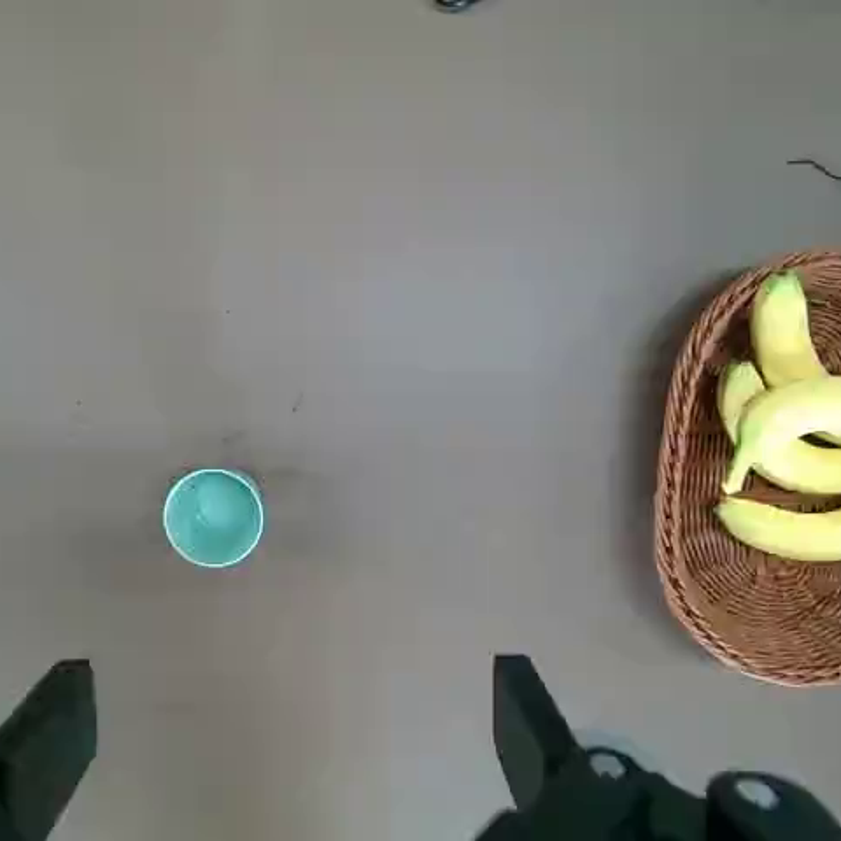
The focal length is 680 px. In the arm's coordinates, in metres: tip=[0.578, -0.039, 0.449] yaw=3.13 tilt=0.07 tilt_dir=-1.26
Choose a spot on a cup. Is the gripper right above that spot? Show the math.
Cup: pixel (212, 519)
Where the gripper would land: (340, 460)
Gap right in the picture ≈ -0.109 m
Gap up in the picture ≈ -0.049 m
Picture right, in the arm's axes = (cos(yaw), sin(yaw)) = (cos(3.13), sin(3.13)) = (-1.000, 0.012)
Picture up, in the arm's axes = (-sin(yaw), cos(yaw)) = (-0.012, -1.000)
Move = gap right × picture right + gap up × picture up = -0.109 × (-1.000, 0.012) + (-0.049) × (-0.012, -1.000) = (0.110, 0.048) m
New position = tip + move = (0.578, -0.039) + (0.110, 0.048) = (0.688, 0.009) m
Length of the move = √(0.110² + 0.048²) = 0.120 m
Lined up (within 0.02 m)? 0.120 ≥ 0.02, so no
